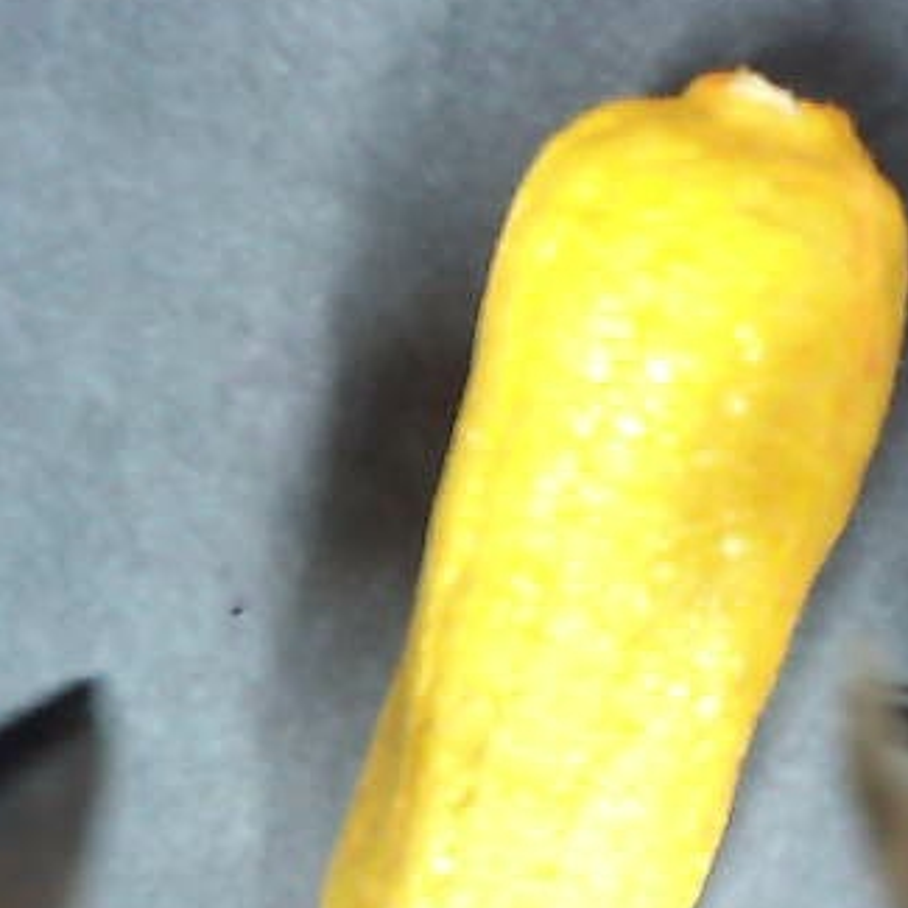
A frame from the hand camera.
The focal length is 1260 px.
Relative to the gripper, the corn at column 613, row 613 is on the right.
